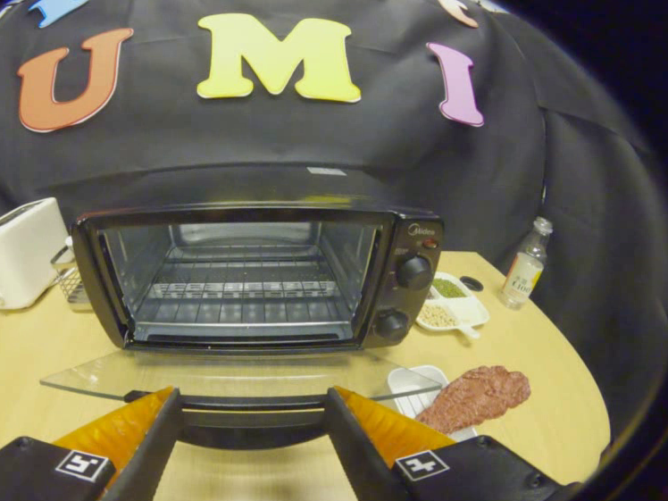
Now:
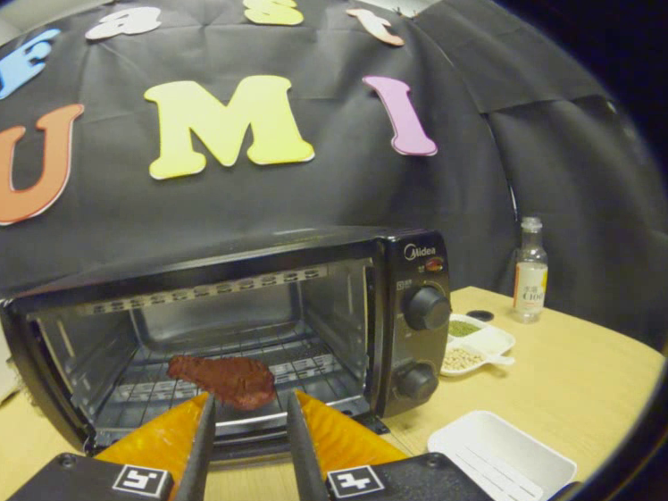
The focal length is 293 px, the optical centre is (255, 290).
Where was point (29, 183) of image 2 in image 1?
[73, 96]
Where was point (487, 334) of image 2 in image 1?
[468, 303]
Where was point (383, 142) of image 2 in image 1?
[432, 103]
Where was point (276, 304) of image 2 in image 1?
[298, 229]
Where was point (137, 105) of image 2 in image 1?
[189, 31]
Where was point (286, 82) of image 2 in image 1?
[346, 29]
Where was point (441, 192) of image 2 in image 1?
[476, 161]
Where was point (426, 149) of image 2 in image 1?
[473, 120]
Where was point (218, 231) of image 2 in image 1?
[255, 153]
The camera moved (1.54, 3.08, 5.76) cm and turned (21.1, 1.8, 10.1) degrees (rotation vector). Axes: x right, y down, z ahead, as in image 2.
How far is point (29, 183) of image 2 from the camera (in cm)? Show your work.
Same point in image 1: (73, 96)
Lens distortion: too large to triangulate
Depth ≈ 45.8 cm
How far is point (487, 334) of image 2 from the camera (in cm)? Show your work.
Same point in image 1: (468, 303)
Lens distortion: too large to triangulate
Depth ≈ 33.0 cm
